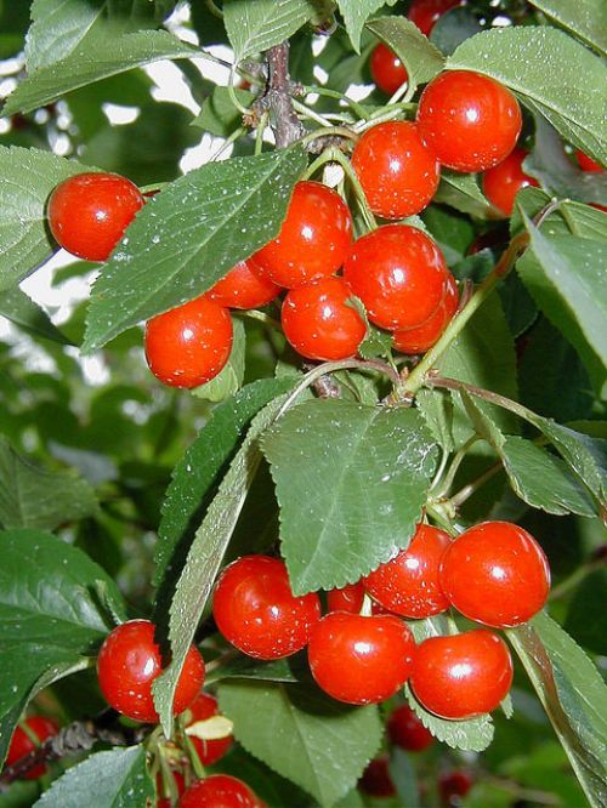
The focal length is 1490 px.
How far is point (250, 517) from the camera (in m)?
0.322
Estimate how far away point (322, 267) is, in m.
0.283
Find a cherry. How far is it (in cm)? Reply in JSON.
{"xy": [495, 574], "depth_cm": 27.0}
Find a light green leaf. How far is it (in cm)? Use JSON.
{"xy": [192, 238], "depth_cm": 26.9}
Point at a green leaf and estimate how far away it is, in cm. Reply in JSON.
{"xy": [209, 558], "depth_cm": 26.9}
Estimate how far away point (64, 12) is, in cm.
34.9
